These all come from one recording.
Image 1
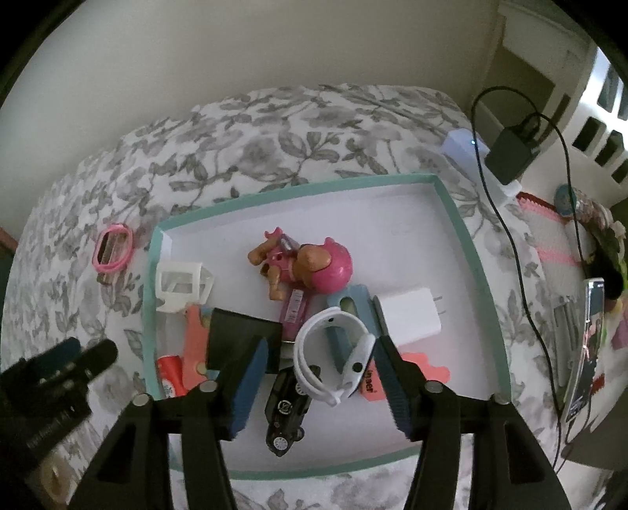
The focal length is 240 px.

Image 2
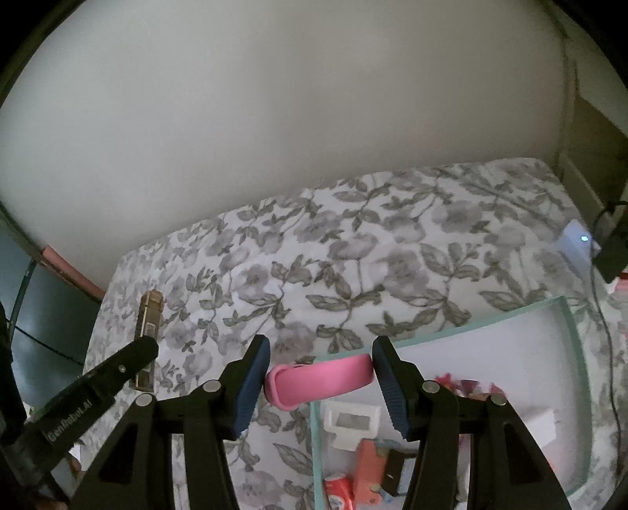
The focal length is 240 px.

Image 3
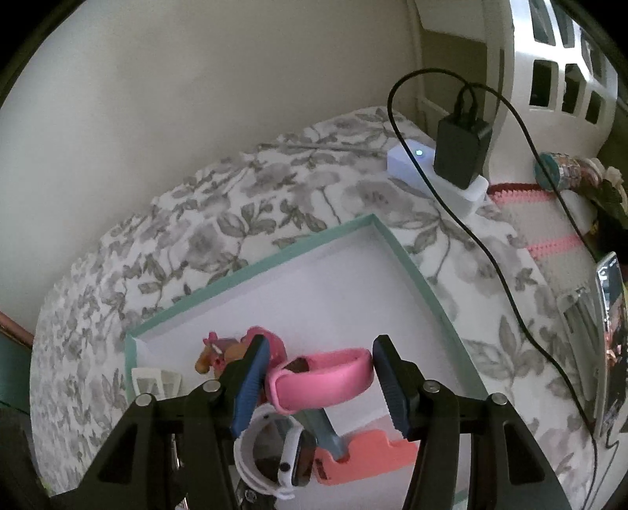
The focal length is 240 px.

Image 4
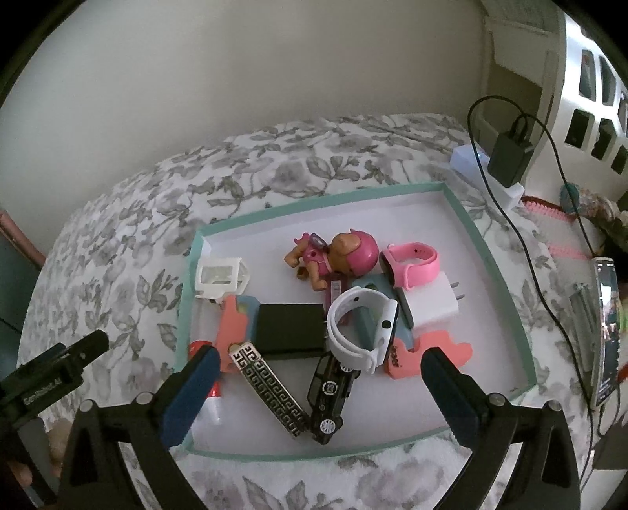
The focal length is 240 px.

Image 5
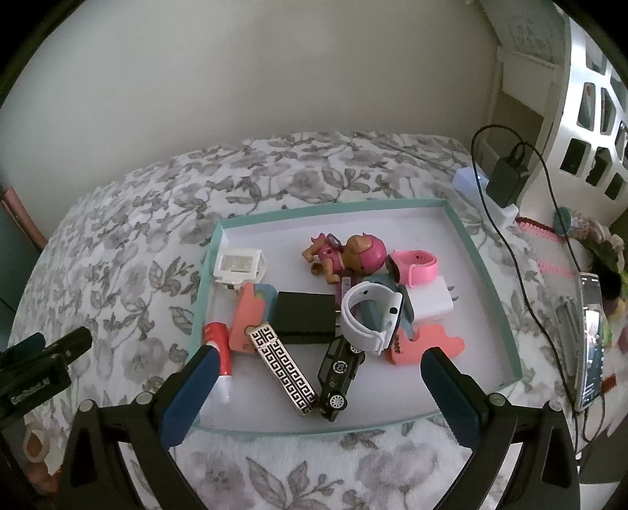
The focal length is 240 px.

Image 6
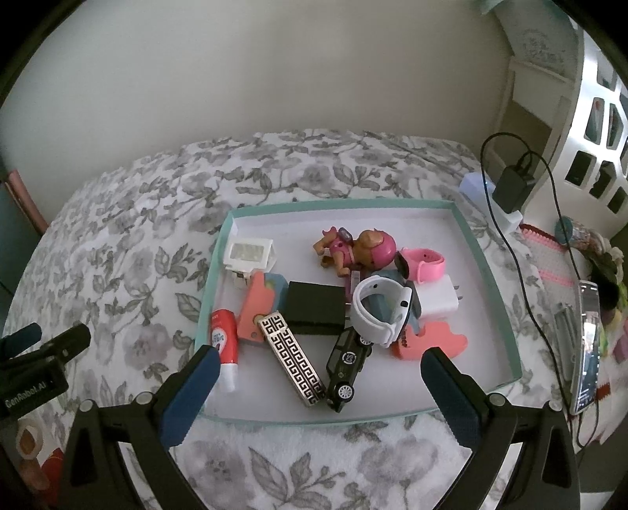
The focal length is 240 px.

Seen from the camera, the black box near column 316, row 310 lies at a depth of 202 millimetres.
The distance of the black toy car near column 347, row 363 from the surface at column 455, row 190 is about 332 millimetres.
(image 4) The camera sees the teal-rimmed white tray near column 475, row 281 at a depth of 201 millimetres.
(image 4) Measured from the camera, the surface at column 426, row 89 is 374 millimetres away.
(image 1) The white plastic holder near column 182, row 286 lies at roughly 184 millimetres from the camera.
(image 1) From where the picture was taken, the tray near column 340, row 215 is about 226 millimetres away.
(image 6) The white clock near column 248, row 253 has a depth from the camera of 242 millimetres.
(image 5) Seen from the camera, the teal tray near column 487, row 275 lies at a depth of 208 millimetres.
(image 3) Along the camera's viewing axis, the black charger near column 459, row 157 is 171 millimetres out.
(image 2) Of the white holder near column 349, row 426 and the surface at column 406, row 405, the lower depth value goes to the surface at column 406, row 405.
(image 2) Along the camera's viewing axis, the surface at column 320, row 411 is 217 millimetres out.
